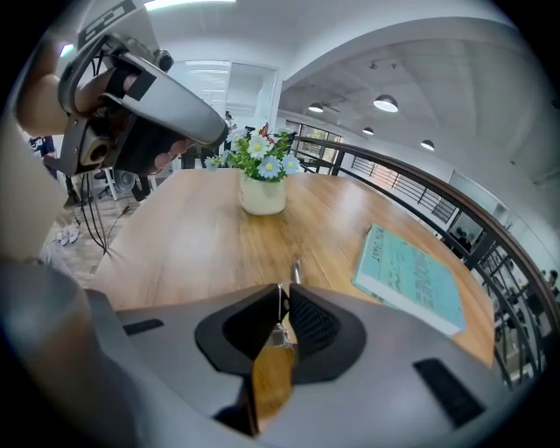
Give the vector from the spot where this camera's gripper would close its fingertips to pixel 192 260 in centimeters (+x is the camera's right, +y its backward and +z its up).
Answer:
(-12.2, -5.7, -0.3)

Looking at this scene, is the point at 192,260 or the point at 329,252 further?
the point at 329,252

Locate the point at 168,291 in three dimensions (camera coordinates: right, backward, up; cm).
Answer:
(-13.9, -11.8, -8.6)

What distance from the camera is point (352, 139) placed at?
5225 mm

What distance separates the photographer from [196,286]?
0.444ft

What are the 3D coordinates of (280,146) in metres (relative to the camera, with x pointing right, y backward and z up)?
(-0.005, -0.246, 0.152)

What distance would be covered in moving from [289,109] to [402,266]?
5860mm

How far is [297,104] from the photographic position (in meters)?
3.975

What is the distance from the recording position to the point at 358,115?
4128 mm

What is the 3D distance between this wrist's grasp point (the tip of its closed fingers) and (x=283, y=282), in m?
0.066

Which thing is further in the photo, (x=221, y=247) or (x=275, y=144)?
(x=275, y=144)

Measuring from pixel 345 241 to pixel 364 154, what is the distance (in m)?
0.966

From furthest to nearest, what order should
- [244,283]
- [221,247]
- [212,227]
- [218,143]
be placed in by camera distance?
[212,227] > [221,247] > [244,283] > [218,143]

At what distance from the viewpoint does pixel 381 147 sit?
4652 mm

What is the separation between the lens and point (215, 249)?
187 mm

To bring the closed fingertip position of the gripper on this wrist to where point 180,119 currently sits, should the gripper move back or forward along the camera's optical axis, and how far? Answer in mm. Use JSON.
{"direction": "back", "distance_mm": 47}

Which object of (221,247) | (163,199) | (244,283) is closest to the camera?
(244,283)

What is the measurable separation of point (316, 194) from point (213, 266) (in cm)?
37.7

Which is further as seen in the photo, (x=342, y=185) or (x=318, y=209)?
(x=342, y=185)

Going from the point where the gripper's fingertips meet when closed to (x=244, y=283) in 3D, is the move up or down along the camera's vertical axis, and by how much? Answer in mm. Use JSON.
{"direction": "down", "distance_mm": 26}

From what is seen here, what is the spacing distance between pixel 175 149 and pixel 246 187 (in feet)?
0.560

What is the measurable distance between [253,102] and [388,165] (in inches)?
176.26

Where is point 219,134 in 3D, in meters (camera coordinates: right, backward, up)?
(-0.047, -0.081, 0.064)

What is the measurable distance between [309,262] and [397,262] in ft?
0.520

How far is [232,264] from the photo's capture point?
6.81 inches

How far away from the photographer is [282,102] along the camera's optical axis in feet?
12.825

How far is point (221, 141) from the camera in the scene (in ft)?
0.295
